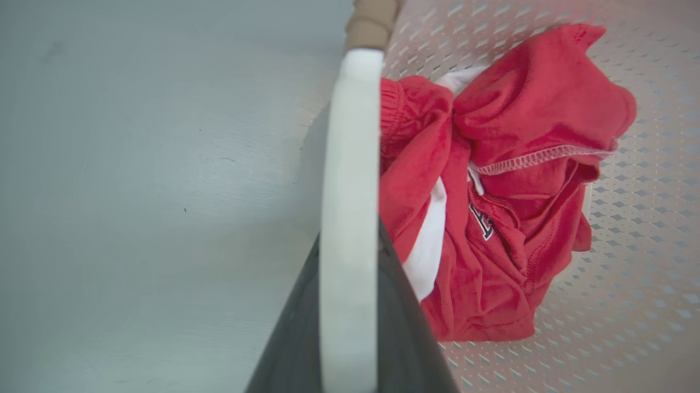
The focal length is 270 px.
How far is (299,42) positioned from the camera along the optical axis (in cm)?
18.9

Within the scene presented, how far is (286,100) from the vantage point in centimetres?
19.4

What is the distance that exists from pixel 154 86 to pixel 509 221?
0.256 meters

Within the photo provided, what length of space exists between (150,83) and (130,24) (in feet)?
0.129

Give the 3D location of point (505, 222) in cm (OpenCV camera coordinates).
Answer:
(9.9, 0.8, 17.2)

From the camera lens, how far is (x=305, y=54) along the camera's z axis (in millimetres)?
191

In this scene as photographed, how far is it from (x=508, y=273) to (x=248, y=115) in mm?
209

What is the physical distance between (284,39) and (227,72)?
0.047 m

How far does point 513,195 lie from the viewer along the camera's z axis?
0.165m

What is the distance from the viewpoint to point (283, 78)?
0.191 m

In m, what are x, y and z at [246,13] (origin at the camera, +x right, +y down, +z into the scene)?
(-0.073, -0.137, 0.180)

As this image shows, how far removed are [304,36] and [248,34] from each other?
3.9 cm

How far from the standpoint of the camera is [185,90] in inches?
7.13

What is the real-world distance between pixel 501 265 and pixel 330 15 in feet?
0.692

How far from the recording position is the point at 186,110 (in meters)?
0.183

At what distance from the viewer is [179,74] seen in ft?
0.586

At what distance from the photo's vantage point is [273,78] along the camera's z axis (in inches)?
7.46

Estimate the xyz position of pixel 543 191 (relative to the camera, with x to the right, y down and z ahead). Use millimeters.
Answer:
(116, -11, 159)
